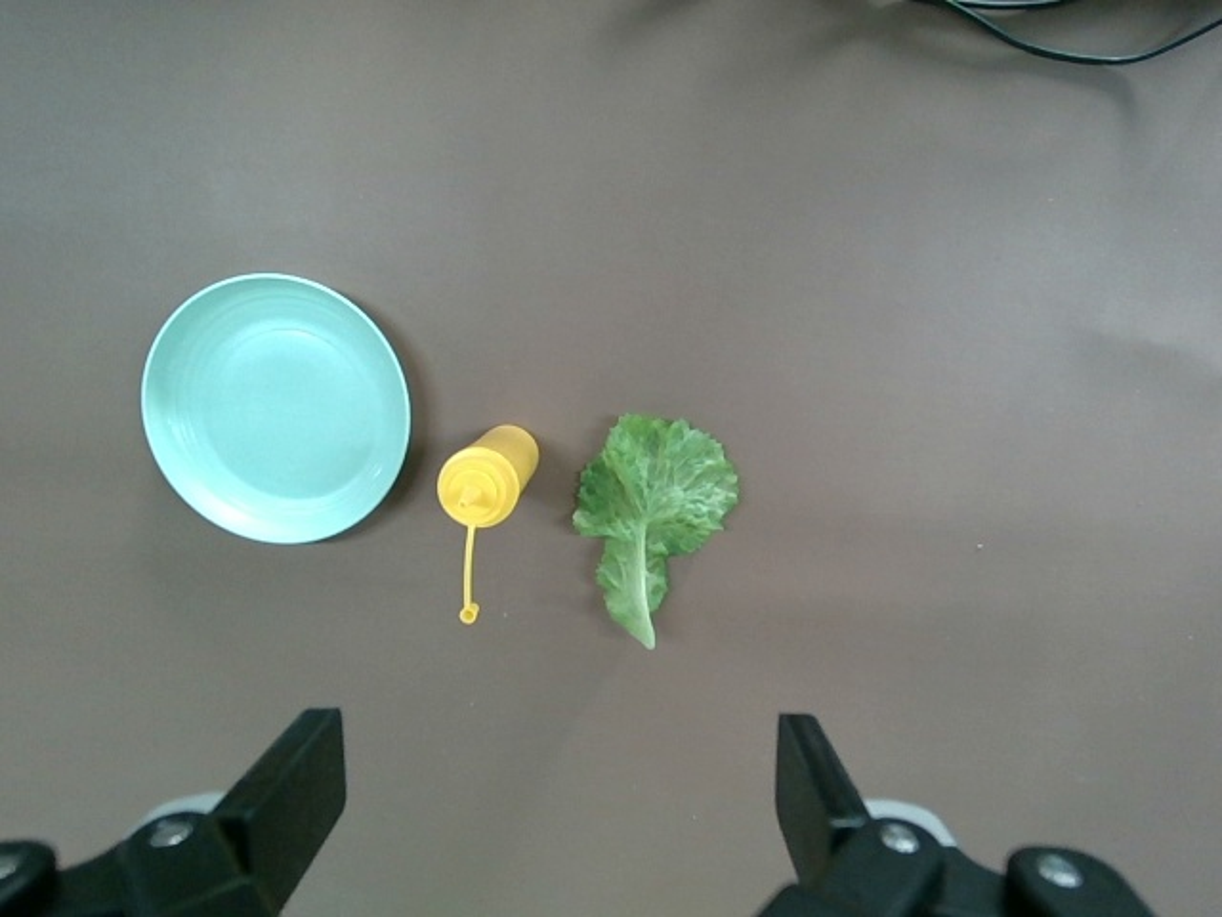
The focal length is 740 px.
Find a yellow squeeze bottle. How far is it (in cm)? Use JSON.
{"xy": [482, 482], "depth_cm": 42.3}
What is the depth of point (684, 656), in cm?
59.9
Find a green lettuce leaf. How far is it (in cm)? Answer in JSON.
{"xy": [659, 488], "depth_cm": 55.6}
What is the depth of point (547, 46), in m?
0.521
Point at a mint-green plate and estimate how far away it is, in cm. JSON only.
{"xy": [273, 396], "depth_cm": 56.2}
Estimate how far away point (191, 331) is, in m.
0.545
